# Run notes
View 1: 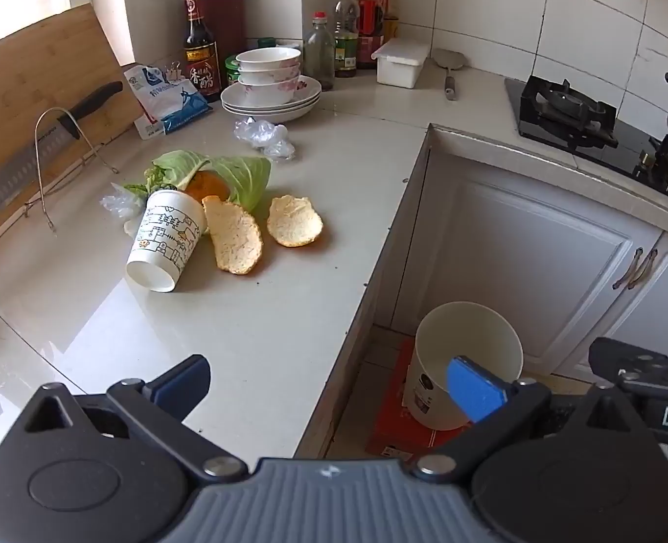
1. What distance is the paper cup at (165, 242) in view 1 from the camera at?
Somewhere near 31.3 centimetres.
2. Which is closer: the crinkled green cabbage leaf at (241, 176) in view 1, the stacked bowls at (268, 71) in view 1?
The nearer one is the crinkled green cabbage leaf.
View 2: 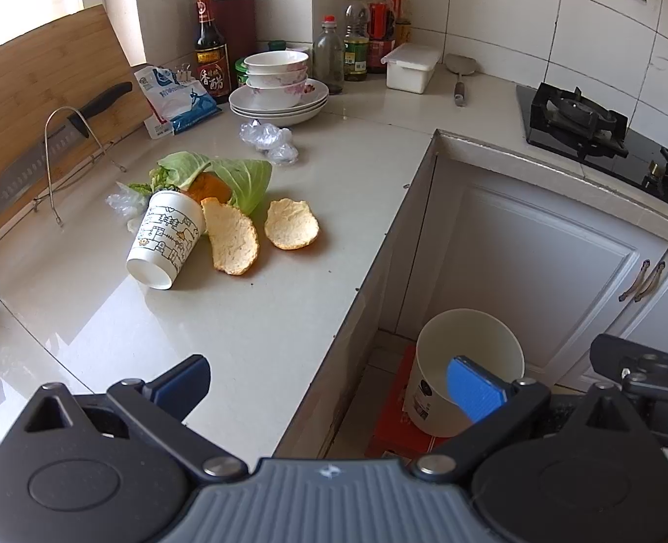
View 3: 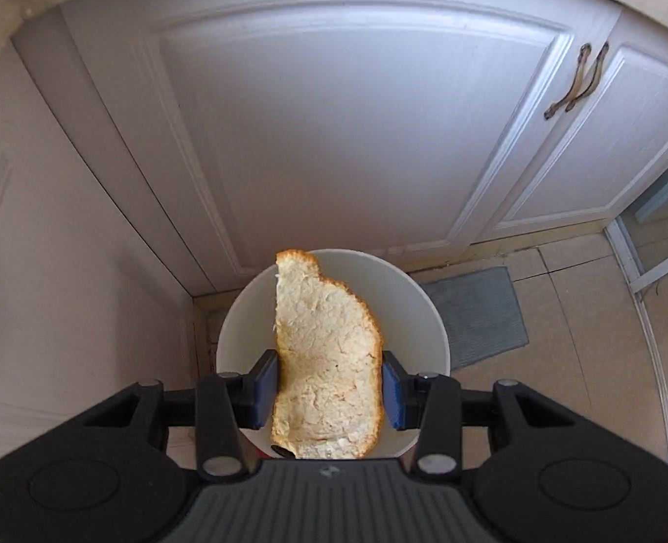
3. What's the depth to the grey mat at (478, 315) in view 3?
89.0 centimetres, roughly.
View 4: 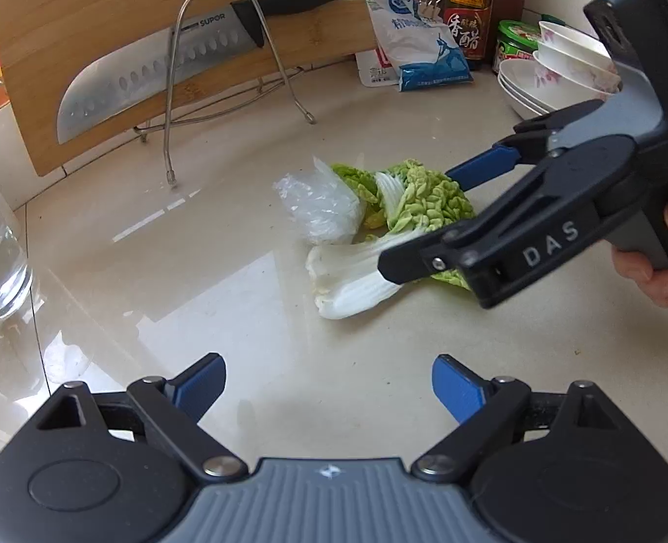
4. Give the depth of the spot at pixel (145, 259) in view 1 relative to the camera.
I'd estimate 29.9 centimetres.
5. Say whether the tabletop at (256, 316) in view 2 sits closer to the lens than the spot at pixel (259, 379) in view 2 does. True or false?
False
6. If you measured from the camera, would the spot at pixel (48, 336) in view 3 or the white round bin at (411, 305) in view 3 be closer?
It's the spot at pixel (48, 336) in view 3.
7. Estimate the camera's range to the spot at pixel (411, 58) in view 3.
32.3 centimetres or so.
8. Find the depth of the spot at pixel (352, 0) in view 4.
I'd say 30.5 centimetres.
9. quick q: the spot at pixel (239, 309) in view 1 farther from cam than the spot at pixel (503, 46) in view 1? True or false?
False
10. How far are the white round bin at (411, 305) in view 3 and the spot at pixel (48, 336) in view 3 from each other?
Somewhere around 38.6 centimetres.
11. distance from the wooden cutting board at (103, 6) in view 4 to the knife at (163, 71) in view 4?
Straight line: 8.2 centimetres.
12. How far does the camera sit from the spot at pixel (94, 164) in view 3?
About 35.5 centimetres from the camera.
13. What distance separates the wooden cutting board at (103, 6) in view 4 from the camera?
About 18.3 centimetres from the camera.
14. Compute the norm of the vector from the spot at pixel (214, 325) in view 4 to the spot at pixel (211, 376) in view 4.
About 7.3 centimetres apart.
